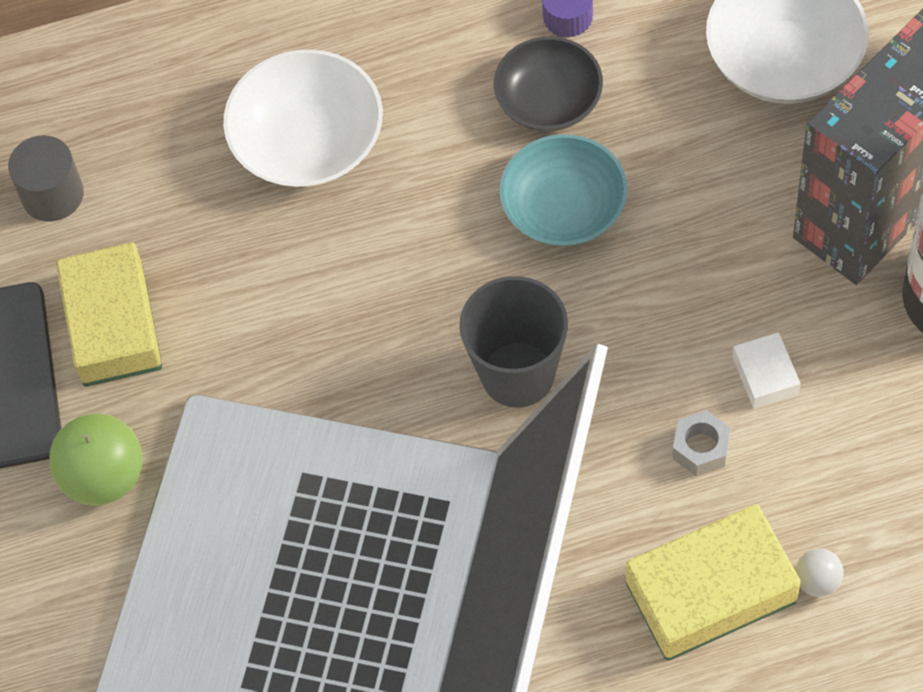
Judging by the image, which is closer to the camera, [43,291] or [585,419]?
[585,419]

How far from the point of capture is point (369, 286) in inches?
76.41

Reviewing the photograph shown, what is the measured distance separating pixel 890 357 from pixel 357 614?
1.437ft

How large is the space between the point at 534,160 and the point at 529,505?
1.210ft

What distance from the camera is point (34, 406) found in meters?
1.90

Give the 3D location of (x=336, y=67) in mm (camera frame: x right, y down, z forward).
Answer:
(-98, -218, 2001)

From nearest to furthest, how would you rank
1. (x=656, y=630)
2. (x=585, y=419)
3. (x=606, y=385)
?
(x=585, y=419)
(x=656, y=630)
(x=606, y=385)

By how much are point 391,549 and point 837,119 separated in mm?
438

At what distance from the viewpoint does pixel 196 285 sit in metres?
1.95

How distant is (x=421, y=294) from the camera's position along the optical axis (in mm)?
1935

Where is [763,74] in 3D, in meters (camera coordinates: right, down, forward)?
(0.236, -0.212, 2.001)

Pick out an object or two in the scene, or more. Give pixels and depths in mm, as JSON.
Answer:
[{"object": "bowl", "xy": [303, 118], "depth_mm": 2007}, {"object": "cup", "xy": [515, 338], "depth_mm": 1902}]

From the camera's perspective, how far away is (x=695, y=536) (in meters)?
1.79

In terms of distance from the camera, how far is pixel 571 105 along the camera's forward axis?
6.555 ft

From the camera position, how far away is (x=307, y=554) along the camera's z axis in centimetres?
183.1

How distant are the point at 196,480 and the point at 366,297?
19.6 centimetres

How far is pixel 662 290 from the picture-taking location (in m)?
1.93
